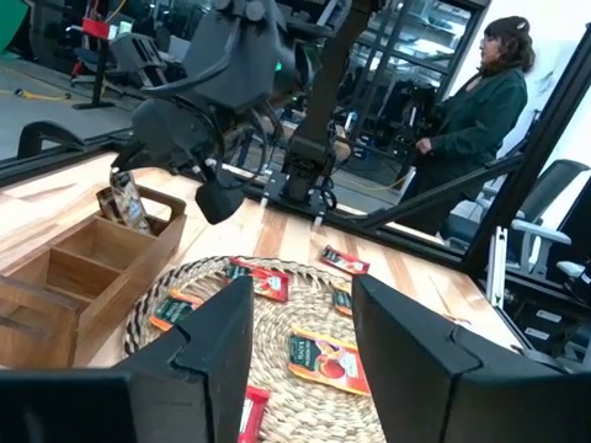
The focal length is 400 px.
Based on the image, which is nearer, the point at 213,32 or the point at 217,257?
the point at 213,32

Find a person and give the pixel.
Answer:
(489, 86)

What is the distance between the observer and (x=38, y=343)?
0.241 meters

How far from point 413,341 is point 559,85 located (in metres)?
0.779

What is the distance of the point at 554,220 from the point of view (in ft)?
7.913

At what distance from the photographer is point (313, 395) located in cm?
33.1

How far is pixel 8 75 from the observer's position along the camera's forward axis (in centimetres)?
402.2

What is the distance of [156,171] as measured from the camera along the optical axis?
2.338 feet

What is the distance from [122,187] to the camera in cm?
39.8

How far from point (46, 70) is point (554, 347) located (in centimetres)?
524.3

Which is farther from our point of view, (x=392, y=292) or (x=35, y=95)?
(x=35, y=95)

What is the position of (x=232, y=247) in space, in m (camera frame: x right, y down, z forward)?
(-0.088, 0.036, 0.543)

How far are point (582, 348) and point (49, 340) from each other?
0.930 metres

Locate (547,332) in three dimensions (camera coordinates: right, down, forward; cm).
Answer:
(49.2, 21.9, 80.8)

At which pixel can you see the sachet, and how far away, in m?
(126,203), 0.400 m

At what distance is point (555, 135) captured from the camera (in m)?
0.701

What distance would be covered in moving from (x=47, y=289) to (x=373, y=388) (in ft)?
1.047

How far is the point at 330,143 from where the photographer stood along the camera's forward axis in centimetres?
69.1

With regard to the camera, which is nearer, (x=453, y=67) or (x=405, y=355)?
(x=405, y=355)
